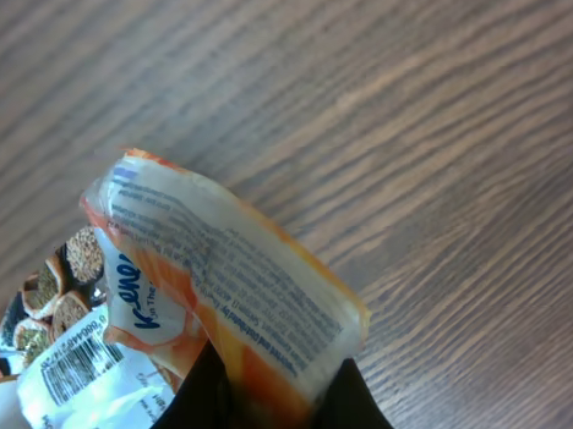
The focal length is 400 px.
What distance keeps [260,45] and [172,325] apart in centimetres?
10.4

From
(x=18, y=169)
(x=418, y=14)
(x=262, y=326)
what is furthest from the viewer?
(x=418, y=14)

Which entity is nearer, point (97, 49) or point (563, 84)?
point (97, 49)

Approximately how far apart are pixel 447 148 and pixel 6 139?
16.5cm

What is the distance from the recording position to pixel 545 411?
180 mm

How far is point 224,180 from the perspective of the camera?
14.7 cm

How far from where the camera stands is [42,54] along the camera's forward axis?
13.2 centimetres

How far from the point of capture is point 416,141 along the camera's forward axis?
0.526 ft

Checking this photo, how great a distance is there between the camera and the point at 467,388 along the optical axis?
0.172m

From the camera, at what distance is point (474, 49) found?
16.3 centimetres

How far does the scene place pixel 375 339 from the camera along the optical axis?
0.163 m

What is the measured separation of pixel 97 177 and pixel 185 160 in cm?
3.2

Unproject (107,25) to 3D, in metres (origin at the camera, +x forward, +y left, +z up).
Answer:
(0.135, 0.064, 0.067)

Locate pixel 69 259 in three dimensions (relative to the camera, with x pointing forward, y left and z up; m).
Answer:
(0.135, 0.078, -0.016)

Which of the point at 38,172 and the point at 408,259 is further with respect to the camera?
the point at 408,259

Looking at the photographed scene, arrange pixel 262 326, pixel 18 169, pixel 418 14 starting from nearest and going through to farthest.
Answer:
pixel 262 326, pixel 18 169, pixel 418 14

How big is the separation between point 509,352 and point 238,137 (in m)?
0.144

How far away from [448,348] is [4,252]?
0.577ft

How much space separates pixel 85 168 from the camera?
0.137 m

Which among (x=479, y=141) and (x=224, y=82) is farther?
(x=479, y=141)

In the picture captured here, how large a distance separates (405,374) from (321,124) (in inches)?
4.20

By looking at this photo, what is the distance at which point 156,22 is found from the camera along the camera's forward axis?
0.138 m

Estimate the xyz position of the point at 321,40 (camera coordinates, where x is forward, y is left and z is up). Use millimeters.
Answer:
(150, -13, 65)
